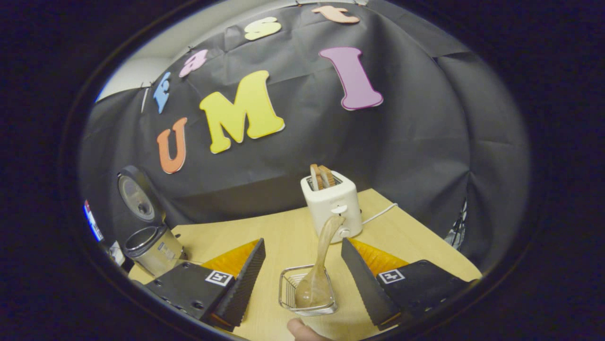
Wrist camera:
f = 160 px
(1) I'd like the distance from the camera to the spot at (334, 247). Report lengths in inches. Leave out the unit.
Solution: 14.2
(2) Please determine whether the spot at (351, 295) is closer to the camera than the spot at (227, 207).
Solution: yep
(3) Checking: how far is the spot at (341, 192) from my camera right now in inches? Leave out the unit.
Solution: 13.4
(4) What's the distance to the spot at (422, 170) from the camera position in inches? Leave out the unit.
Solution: 18.4
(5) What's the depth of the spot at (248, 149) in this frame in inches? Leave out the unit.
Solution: 22.3
